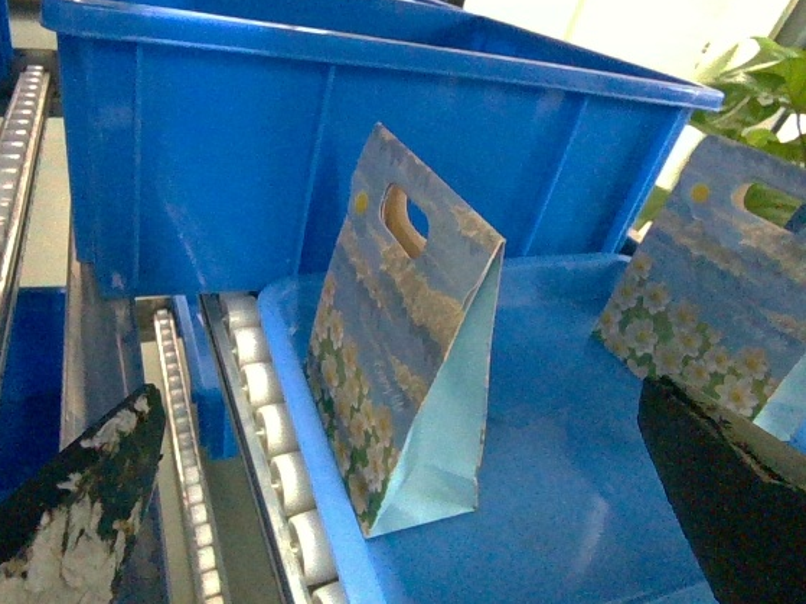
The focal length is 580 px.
In the gripper's forward direction, the gap from the tips to the flower gift bag at (400,343) measures 11.5 centimetres.
